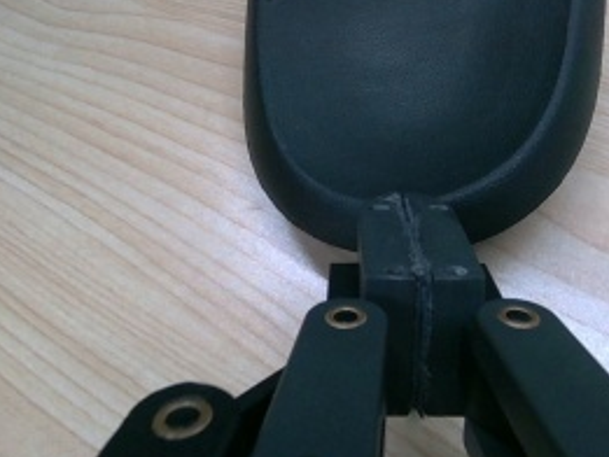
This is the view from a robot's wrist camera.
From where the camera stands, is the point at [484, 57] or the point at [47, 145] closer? The point at [484, 57] is nearer the lens.
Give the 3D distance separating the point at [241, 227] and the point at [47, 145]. About 79 millimetres apart.
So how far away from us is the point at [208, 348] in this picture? Somewhere near 130 millimetres.
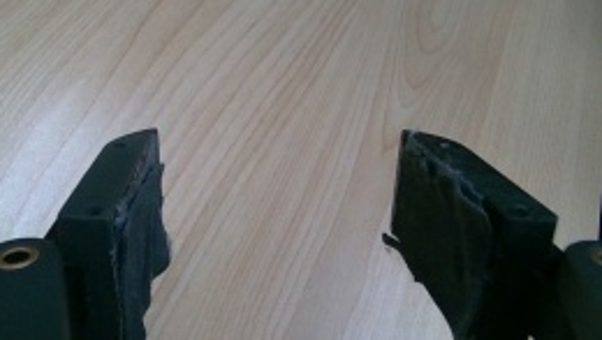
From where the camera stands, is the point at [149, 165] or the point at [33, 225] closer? The point at [149, 165] is nearer the lens.
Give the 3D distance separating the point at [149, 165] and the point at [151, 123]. About 112 millimetres apart.
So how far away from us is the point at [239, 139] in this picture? Somewhere near 214 millimetres.
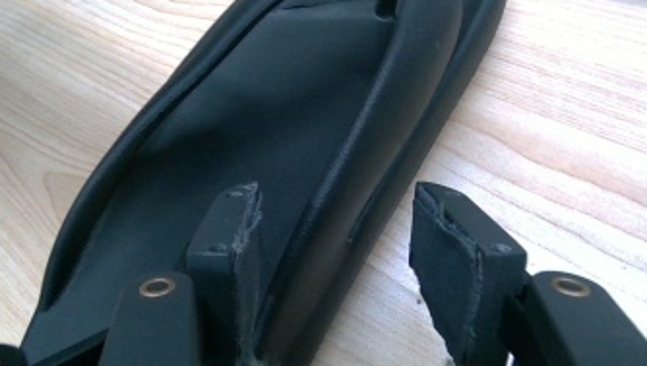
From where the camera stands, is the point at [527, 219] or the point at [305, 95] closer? The point at [527, 219] is nearer the lens.
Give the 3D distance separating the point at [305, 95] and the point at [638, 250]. About 128 millimetres apart.
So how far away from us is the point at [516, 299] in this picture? Somewhere near 74 millimetres.
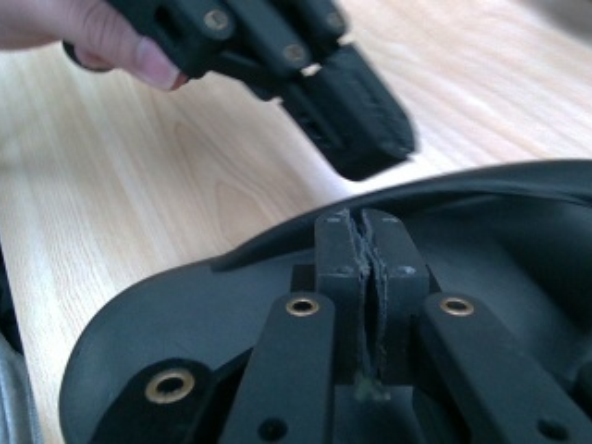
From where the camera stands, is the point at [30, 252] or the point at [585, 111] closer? The point at [585, 111] is nearer the lens.
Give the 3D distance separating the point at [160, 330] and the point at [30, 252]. About 117 millimetres apart.
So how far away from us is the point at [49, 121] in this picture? Somewhere near 292 millimetres.
